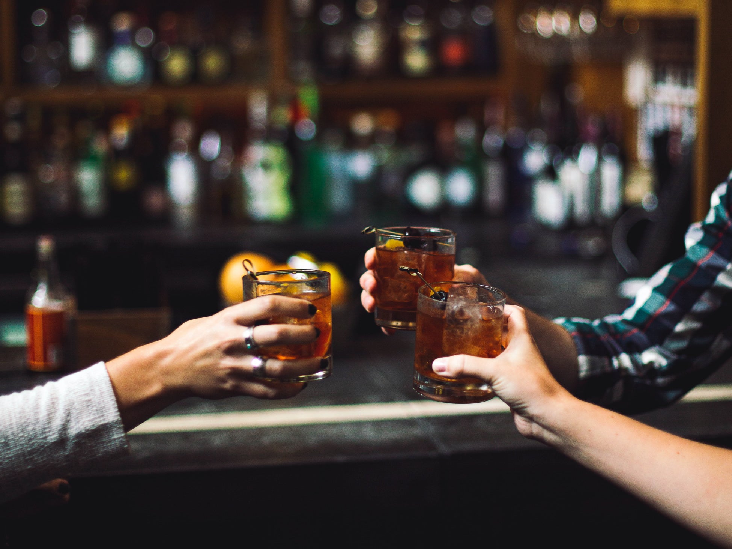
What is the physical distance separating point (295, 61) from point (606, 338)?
2102mm

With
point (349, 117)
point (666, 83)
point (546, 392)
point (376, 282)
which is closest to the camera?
point (546, 392)

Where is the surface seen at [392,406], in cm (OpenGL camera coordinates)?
(4, -19, -105)

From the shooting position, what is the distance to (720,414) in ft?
3.30

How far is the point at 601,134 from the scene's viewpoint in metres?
2.40

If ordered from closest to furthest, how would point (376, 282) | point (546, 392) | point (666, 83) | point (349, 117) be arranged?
point (546, 392) < point (376, 282) < point (666, 83) < point (349, 117)

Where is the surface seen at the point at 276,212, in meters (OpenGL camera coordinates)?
(-0.31, 0.22, -2.60)

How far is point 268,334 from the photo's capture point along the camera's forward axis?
25.2 inches

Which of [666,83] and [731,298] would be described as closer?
[731,298]

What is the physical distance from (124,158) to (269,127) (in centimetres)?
53

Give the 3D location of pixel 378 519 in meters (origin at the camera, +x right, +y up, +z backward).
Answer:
(0.02, -0.30, -0.89)

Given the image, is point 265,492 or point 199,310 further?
point 199,310

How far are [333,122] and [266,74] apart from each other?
13.9 inches

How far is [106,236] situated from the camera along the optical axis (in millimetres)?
2289

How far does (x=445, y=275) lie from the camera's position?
0.81 m

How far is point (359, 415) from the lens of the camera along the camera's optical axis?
1018 mm

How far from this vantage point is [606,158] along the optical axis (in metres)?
2.40

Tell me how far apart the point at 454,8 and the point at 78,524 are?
98.5 inches

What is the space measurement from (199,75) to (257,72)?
22 cm

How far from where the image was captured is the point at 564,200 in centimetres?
229

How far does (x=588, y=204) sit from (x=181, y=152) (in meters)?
1.45

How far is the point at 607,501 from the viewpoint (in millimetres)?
923
